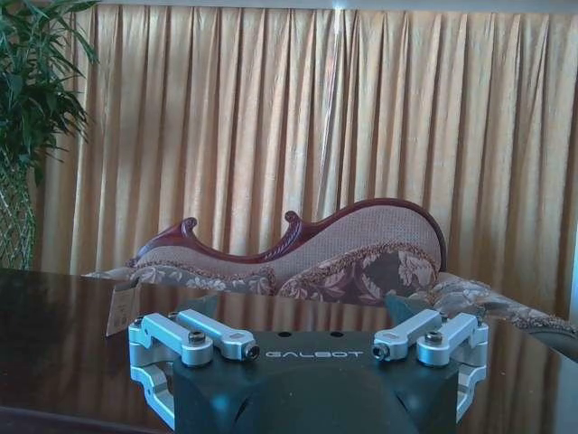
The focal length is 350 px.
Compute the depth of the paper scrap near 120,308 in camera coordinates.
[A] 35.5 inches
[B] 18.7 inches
[B]
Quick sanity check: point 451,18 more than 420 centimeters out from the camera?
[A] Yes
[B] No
[B]
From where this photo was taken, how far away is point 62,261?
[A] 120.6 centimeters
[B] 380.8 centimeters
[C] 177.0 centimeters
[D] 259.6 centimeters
[D]
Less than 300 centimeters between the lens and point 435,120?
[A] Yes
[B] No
[A]
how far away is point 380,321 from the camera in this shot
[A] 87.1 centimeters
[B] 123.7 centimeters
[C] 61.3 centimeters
[C]
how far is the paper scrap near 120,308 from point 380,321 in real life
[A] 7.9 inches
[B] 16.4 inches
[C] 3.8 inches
[B]
